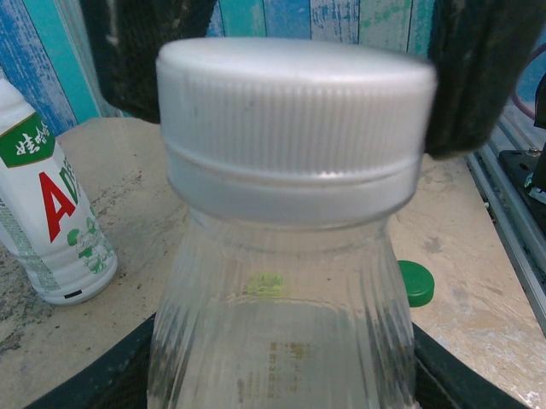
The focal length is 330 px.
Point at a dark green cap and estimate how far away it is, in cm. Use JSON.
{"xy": [418, 277], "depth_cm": 25.6}
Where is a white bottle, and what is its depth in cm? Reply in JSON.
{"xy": [49, 230], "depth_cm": 24.0}
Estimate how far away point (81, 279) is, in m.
0.268
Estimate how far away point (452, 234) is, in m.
0.309
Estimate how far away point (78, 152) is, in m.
0.566
